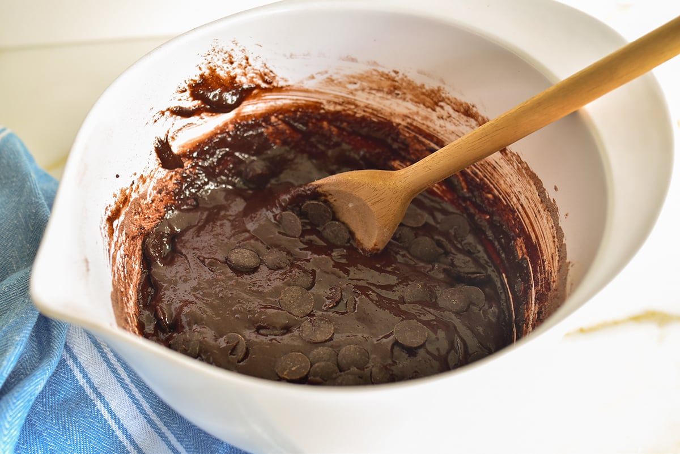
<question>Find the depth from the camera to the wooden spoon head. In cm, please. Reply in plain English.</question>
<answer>The camera is 35.8 centimetres from the wooden spoon head.</answer>
